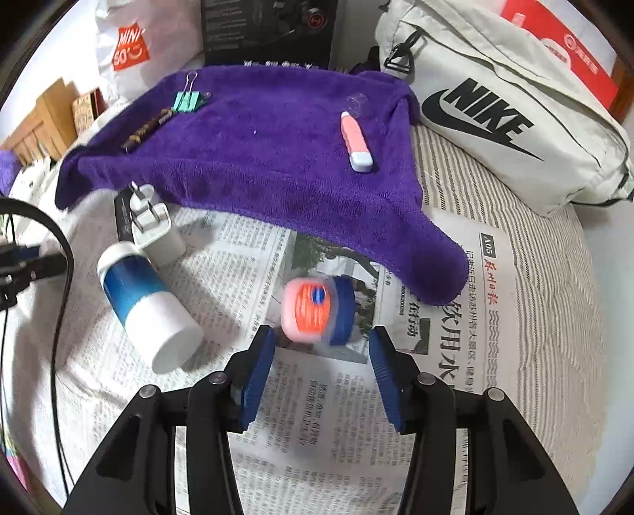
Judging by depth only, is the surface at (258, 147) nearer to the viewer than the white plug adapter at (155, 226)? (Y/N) N.
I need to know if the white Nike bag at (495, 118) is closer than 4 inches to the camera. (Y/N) N.
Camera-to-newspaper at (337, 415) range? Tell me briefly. Approximately 4.3 inches.
